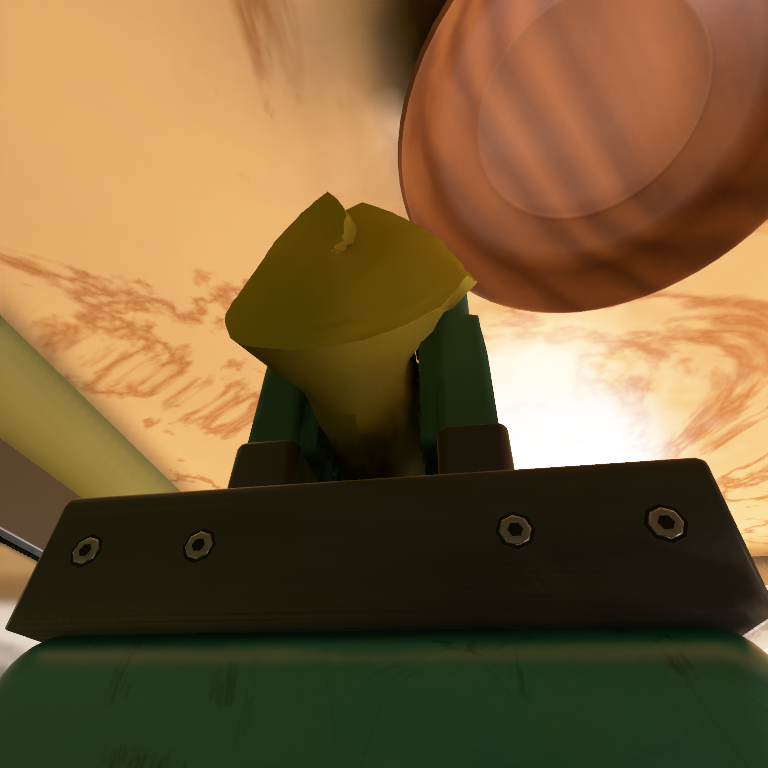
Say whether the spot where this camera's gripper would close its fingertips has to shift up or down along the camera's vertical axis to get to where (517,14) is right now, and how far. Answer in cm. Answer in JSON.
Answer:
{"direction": "up", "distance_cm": 14.2}

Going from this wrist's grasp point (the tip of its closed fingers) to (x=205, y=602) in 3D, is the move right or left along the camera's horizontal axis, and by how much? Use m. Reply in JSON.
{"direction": "left", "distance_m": 0.025}

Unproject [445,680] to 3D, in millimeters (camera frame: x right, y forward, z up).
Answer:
(7, 51, -32)

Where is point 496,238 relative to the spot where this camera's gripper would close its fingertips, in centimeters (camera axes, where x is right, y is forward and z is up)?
(6.5, 15.5, 6.9)

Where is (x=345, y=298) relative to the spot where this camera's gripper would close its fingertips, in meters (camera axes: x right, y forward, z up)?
(-0.007, -0.060, -0.004)

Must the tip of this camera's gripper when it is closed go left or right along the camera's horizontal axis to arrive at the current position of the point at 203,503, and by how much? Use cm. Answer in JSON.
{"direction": "left", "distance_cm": 2.9}

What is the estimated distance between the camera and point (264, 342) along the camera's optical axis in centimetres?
7.1

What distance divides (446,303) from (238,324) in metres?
0.03

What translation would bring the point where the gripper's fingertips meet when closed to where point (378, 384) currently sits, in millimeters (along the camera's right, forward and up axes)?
(-3, -57, -17)

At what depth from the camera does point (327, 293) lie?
7.1 centimetres

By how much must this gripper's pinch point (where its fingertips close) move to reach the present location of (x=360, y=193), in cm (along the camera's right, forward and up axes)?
(-1.6, 15.2, 9.5)

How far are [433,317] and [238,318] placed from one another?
31mm

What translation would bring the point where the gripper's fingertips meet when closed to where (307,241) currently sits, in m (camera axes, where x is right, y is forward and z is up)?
(-0.015, -0.047, 0.008)

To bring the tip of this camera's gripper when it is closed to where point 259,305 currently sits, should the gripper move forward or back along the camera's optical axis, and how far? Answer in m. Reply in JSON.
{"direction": "back", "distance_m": 0.055}

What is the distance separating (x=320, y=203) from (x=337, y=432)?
0.152 feet

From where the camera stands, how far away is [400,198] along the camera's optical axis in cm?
28.4

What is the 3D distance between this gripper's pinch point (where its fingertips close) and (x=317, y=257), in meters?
0.05

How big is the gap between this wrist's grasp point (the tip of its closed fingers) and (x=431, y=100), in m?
0.15

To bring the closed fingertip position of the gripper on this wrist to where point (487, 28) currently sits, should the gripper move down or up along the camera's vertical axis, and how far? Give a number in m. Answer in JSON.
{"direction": "up", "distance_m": 0.138}

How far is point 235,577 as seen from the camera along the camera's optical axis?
0.06 metres
